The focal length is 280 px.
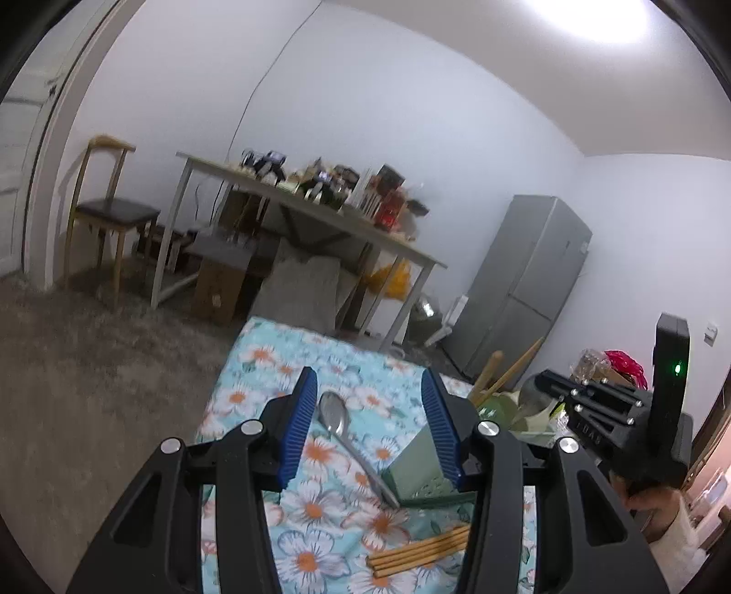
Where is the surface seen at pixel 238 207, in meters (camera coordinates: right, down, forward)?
(-0.839, -0.664, 1.631)

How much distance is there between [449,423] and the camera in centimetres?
8.5

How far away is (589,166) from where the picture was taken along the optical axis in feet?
6.874

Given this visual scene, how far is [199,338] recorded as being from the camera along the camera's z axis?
1119mm

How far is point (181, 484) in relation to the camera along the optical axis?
0.053 metres

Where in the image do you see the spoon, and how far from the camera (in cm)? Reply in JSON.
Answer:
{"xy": [336, 418], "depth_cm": 34.2}

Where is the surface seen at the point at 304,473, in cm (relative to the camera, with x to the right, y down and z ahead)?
(-6.1, 16.4, 24.2)

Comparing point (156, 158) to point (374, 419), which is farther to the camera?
point (156, 158)

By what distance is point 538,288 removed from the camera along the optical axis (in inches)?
76.12

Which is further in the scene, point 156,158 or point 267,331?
point 156,158

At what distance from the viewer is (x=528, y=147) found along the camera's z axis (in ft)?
6.995

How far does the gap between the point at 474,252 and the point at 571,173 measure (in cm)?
161.3

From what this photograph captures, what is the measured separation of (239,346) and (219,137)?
7.440 ft

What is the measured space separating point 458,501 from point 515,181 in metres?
2.768

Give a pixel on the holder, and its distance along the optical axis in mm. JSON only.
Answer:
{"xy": [418, 475], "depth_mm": 243}

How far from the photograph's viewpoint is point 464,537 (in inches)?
8.91

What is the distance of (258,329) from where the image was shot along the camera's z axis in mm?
490

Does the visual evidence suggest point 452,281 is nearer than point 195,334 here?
No

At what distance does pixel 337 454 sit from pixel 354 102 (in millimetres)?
2528
